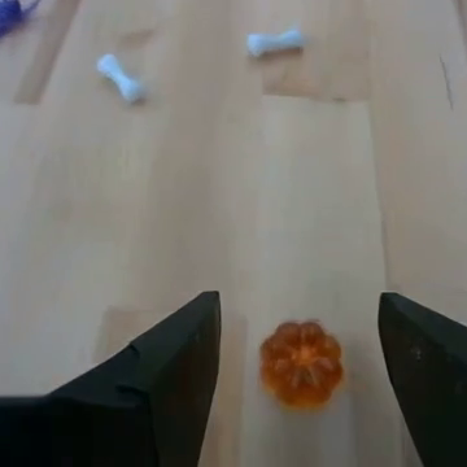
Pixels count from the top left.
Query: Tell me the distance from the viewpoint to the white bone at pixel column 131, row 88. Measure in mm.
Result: 167 mm, roughly.
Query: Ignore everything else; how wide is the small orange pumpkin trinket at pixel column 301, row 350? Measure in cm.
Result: roughly 2.1 cm
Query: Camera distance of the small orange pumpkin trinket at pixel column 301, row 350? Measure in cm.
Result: It's 11.6 cm away.
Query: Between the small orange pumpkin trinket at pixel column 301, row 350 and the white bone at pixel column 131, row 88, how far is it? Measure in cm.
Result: 12.1 cm or so.
